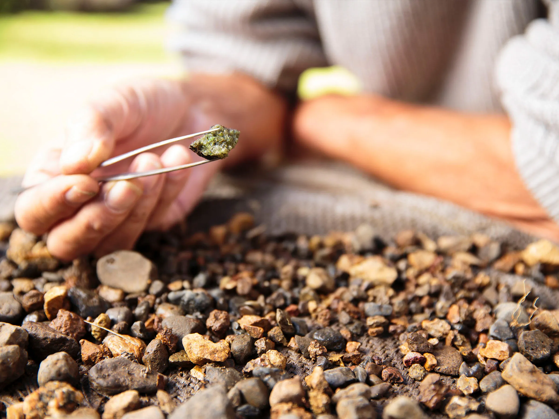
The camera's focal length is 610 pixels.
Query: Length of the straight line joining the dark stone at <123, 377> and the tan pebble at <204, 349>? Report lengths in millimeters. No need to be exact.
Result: 39 millimetres
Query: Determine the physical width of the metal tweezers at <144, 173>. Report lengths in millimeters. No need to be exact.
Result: 15 millimetres
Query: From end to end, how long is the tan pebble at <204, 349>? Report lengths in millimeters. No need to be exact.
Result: 22 millimetres
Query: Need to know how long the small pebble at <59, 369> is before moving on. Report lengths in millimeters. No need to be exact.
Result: 18 millimetres
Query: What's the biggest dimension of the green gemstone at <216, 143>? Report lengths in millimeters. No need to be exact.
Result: 24 millimetres
